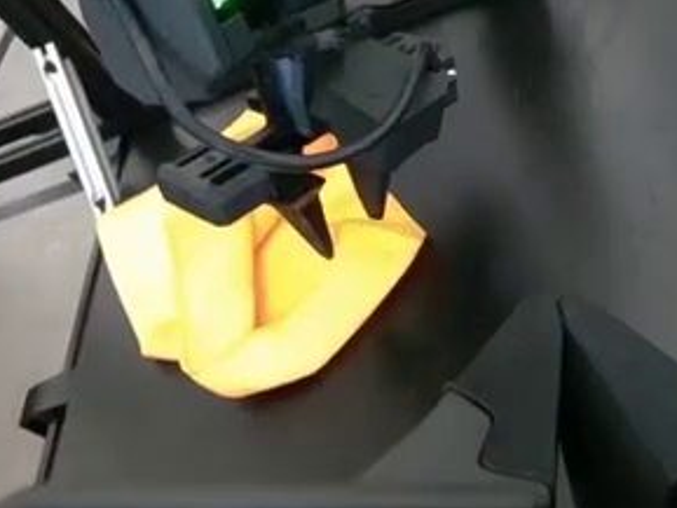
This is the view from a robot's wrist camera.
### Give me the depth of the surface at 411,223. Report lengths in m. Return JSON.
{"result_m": 0.485}

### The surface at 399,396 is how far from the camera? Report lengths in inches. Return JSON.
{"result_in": 17.0}

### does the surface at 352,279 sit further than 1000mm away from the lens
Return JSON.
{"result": false}

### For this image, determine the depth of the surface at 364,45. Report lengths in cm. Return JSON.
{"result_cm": 38.3}

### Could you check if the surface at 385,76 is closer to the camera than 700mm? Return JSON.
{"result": true}

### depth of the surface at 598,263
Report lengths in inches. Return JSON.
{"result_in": 16.5}

